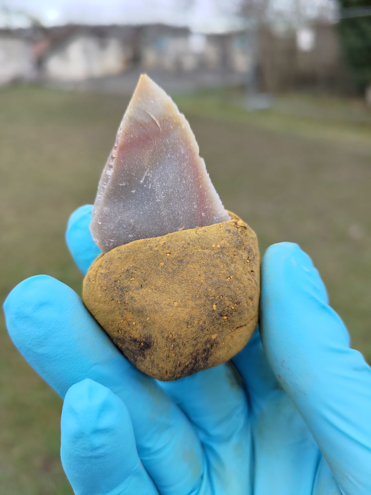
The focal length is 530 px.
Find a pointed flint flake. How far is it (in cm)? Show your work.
Position in the image: (152, 176)
Edges: (145, 237), (162, 90)
Apparent span = √((162 − 145)² + (237 − 90)²) = 148 px
Physical span ≈ 4.2 cm
Distance from the camera = focal length × physical span / apparent span = 530 × 4.2 / 148 = 15.0 cm
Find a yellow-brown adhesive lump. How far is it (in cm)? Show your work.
Position in the image: (178, 298)
Edges: (99, 321), (258, 273)
Apparent span = √((258 − 99)² + (321 − 273)²) = 166 px
Physical span ≈ 4.5 cm
Distance from the camera = focal length × physical span / apparent span = 530 × 4.5 / 166 = 14.4 cm
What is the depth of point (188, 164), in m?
0.15
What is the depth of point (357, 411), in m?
0.15
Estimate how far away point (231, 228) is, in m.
0.15
